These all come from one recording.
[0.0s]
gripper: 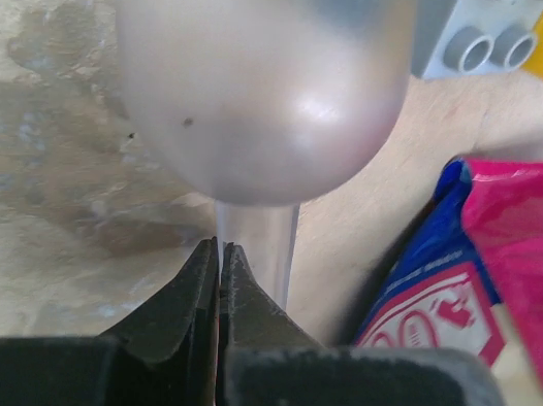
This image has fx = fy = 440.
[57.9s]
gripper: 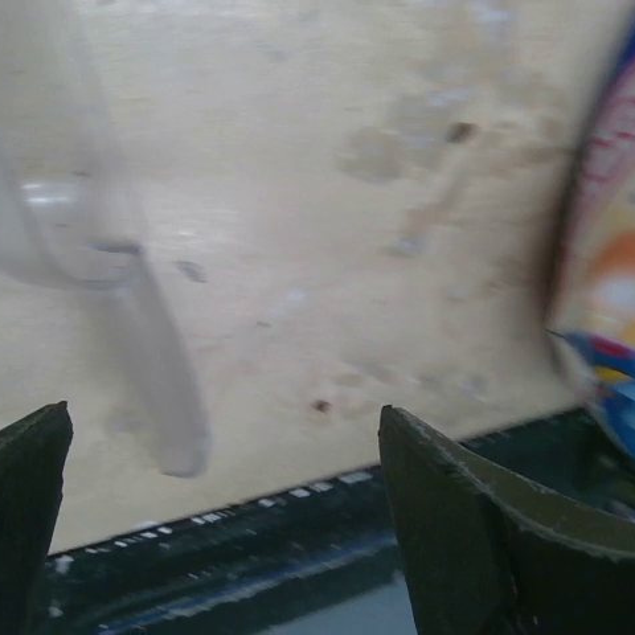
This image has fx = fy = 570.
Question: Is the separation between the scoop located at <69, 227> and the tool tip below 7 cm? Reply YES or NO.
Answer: NO

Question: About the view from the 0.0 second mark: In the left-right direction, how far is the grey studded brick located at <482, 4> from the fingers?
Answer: Around 5.5 cm right.

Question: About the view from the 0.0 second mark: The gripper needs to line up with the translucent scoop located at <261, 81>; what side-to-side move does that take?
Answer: Should be 1.2 cm right.

